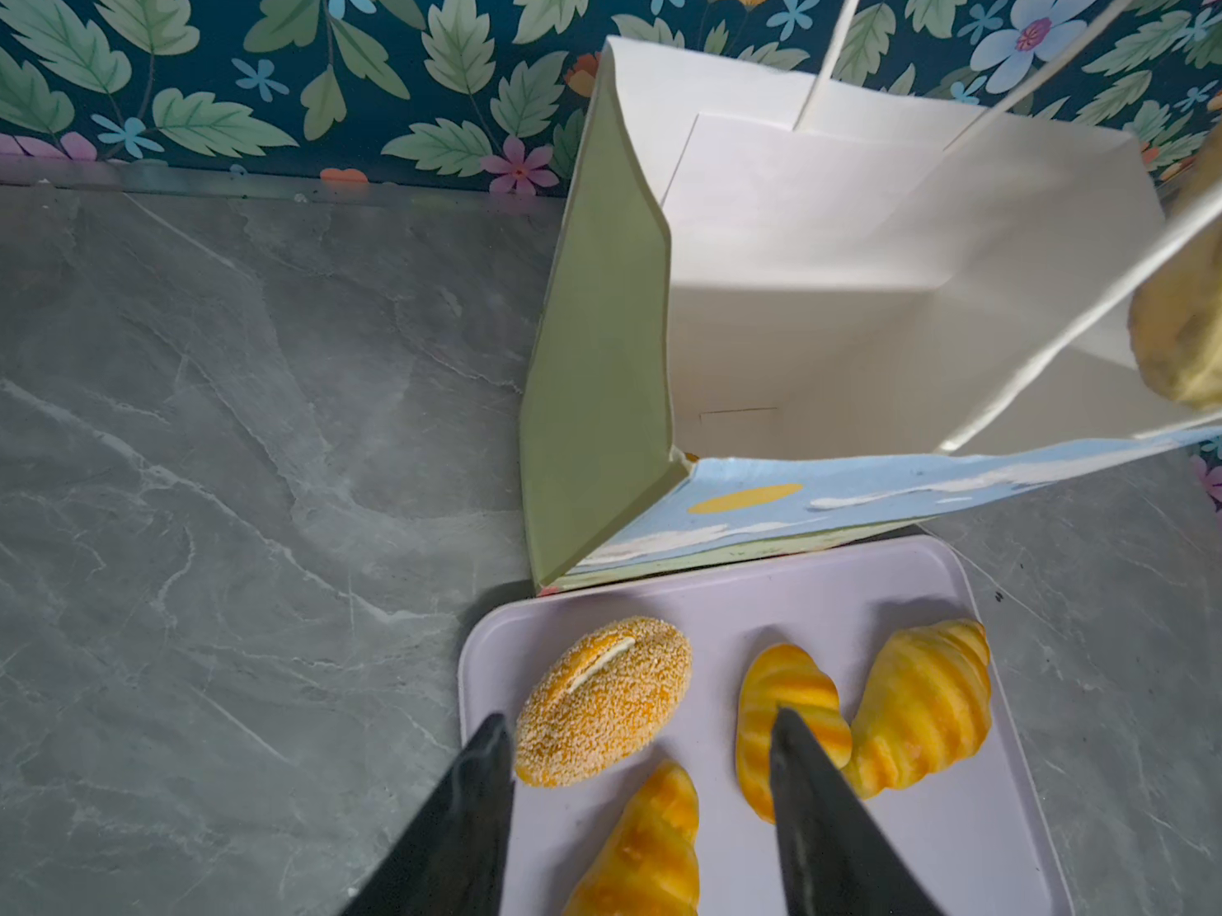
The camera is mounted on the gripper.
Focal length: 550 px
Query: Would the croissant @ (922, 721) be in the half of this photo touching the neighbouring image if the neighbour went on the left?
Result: no
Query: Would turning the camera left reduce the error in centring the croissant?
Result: no
